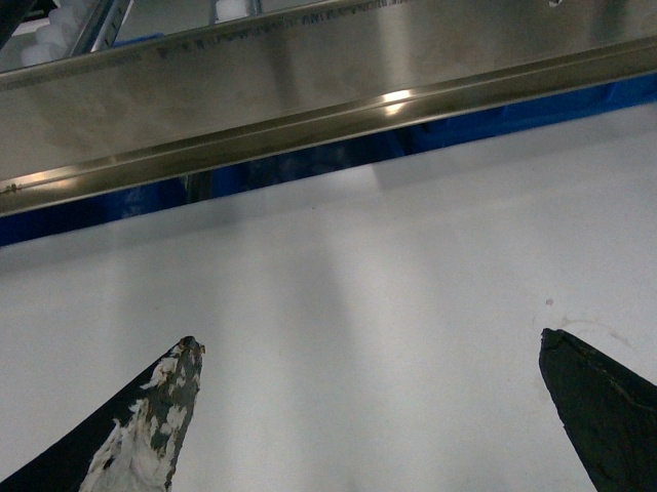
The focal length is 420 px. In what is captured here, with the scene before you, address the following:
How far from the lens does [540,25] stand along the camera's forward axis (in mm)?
269

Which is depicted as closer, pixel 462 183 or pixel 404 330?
pixel 404 330

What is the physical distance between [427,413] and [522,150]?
26.5cm

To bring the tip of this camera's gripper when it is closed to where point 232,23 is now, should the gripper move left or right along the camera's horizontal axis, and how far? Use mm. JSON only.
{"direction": "left", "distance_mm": 67}

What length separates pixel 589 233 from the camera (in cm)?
34.7

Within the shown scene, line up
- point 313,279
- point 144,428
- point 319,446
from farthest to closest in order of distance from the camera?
point 313,279 → point 319,446 → point 144,428

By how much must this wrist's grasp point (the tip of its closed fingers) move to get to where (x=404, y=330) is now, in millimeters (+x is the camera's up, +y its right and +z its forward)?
(-37, 43, 220)

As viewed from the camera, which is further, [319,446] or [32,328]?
[32,328]

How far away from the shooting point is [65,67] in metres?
0.235

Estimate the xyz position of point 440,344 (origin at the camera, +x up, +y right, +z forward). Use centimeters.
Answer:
(-6.9, 7.8, 31.2)

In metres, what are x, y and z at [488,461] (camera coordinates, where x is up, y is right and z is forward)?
(-0.137, 0.098, 0.269)

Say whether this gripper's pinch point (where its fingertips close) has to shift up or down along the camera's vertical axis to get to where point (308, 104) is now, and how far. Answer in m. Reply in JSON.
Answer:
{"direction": "up", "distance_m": 0.126}

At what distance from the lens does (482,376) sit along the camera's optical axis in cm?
29.7

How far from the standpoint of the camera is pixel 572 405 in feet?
0.301

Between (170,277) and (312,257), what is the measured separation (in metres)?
0.127

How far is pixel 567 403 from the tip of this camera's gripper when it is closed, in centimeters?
4.7

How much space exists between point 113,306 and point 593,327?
1.280 ft

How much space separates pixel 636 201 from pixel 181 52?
379mm

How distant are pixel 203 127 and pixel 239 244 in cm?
12.2

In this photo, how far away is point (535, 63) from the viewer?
29.5cm

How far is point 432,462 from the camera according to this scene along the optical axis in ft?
0.892

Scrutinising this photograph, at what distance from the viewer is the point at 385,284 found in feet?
1.120

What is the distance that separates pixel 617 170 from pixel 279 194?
1.029ft

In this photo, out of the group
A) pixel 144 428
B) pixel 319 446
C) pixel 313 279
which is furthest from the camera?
pixel 313 279

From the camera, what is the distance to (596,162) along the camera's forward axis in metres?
0.382

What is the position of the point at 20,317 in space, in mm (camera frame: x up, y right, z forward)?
(-56, -280, 361)
